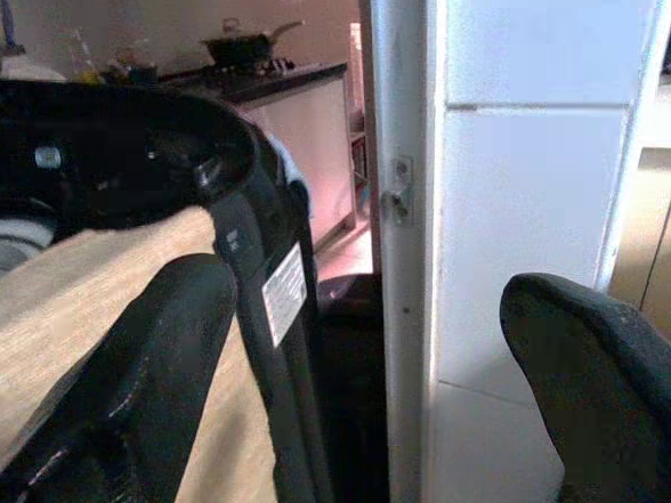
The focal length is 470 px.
(1) Compute the depth of point (620, 146) in camera coordinates. I need it in cm. A rough figure will do. Number only.
Solution: 30
(2) quick check: point (501, 124) or point (635, 397) closer to cam?
Solution: point (635, 397)
(3) Where along the depth axis is point (530, 211), counting from the camera in cm? A rough figure will do. Number only.
Solution: 35
(4) What's the 3D distance point (501, 124) to point (484, 39) in cm? A rough figure will do. Number only.
Solution: 6
